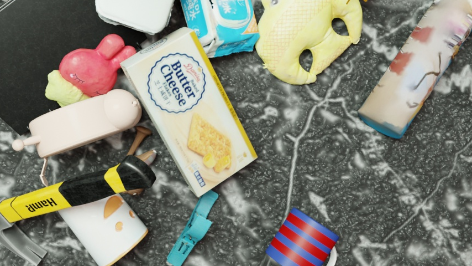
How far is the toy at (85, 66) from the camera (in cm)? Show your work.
Opposite edges: (45, 92), (136, 50)
Physical size ≈ 13.7 cm
Apparent size = √((136 - 45)² + (92 - 50)²) = 100 px
Focal length ≈ 510 px
Distance = focal length · physical size / apparent size = 510 · 13.7 / 100 = 69.9 cm
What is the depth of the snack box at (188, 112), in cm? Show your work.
Opposite edges: (152, 43), (226, 179)
Physical size ≈ 21.2 cm
Apparent size = √((226 - 152)² + (179 - 43)²) = 155 px
Distance = focal length · physical size / apparent size = 510 · 21.2 / 155 = 69.8 cm
